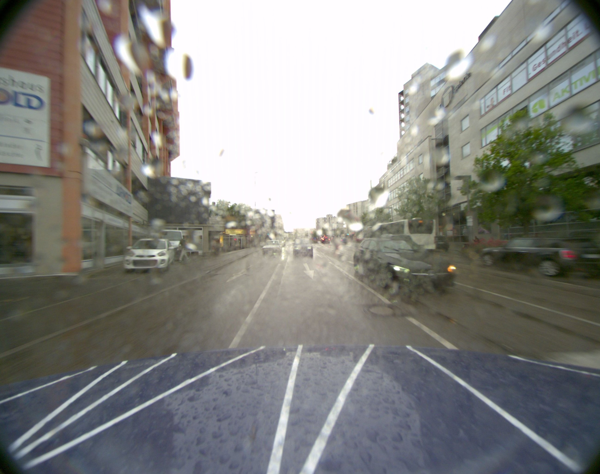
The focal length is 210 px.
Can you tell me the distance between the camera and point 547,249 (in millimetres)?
7515

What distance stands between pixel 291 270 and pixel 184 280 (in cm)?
473

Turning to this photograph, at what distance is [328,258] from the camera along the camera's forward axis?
1489cm

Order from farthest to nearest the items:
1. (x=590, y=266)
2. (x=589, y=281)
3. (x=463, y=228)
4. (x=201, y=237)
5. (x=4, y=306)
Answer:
1. (x=463, y=228)
2. (x=201, y=237)
3. (x=589, y=281)
4. (x=590, y=266)
5. (x=4, y=306)

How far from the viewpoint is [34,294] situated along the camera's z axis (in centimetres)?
571

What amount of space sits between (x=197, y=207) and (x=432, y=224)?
22066mm

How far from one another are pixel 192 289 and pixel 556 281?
12373mm

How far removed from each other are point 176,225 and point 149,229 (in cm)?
225

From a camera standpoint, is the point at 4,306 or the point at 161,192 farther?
the point at 161,192

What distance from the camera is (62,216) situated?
708cm

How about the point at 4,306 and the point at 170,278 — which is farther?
the point at 170,278

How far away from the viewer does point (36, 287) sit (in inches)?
241

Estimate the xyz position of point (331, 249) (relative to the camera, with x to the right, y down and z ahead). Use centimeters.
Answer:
(334, 114, 2307)

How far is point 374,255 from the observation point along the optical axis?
6.61 m

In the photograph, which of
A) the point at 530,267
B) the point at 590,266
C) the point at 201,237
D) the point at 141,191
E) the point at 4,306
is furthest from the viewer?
the point at 201,237

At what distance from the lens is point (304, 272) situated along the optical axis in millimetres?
9466

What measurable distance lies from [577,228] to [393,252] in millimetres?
21999

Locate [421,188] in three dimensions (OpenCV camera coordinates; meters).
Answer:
(18.76, -7.84, 32.77)

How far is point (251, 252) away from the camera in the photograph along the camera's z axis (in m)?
22.6

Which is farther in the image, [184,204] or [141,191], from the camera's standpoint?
[184,204]

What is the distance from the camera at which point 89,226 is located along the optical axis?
8.49 m

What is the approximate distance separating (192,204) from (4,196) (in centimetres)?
1498

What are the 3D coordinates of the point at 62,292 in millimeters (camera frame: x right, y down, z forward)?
(-6923, 1549, 6116)
